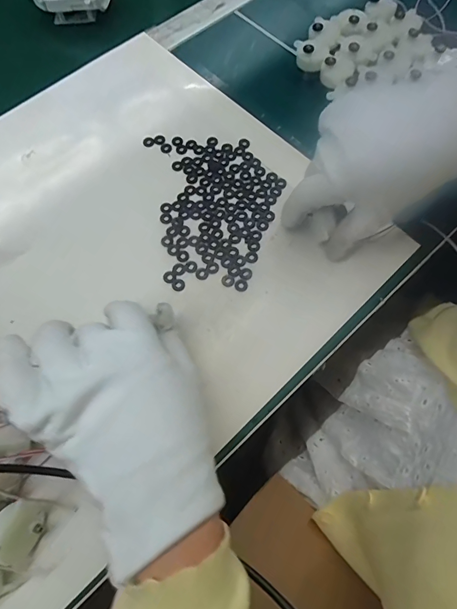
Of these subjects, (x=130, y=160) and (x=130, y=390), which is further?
(x=130, y=160)

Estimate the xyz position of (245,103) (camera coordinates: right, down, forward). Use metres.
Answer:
(0.018, -0.205, 0.372)

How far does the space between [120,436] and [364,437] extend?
0.844 ft

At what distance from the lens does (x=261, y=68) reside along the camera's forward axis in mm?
390

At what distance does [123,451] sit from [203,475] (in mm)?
42

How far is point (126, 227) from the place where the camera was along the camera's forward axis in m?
0.323

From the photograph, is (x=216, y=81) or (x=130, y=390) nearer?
(x=130, y=390)

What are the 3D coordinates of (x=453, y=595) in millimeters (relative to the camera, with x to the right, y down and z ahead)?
(117, 151, 189)

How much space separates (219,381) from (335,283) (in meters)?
0.124

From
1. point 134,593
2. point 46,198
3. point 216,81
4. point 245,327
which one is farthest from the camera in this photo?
point 216,81

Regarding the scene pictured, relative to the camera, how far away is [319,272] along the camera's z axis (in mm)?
301

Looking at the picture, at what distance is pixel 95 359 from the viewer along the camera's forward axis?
207 millimetres

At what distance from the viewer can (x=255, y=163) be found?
0.344 metres

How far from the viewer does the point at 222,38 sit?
0.409 meters

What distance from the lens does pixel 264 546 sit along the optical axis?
1.309 ft

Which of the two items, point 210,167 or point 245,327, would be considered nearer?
point 245,327

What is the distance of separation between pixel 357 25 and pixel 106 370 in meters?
0.409

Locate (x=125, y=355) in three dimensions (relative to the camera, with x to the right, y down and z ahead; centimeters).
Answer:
(-5.8, 2.9, 20.8)

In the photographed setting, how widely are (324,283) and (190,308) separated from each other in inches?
4.38

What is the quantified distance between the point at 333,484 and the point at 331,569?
4.46 inches

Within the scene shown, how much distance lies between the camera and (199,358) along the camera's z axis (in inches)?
11.04

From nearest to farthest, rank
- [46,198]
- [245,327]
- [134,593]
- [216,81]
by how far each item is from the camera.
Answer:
[134,593], [245,327], [46,198], [216,81]

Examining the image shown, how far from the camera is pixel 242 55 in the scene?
0.399 meters
